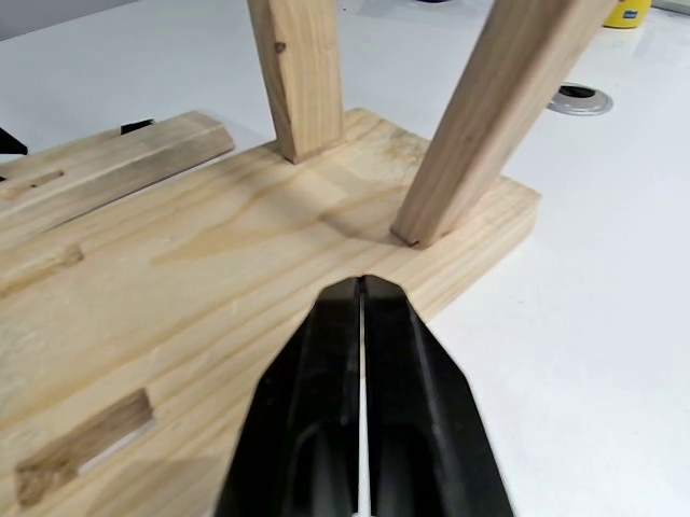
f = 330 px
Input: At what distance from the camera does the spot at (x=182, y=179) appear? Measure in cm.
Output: 17.5 cm
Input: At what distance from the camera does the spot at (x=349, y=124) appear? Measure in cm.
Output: 20.8 cm
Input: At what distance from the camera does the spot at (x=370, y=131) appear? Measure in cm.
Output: 20.2 cm
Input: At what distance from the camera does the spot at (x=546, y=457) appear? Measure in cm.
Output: 11.0 cm
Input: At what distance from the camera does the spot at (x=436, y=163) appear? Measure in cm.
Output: 11.5 cm
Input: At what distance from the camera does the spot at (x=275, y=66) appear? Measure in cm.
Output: 15.2 cm
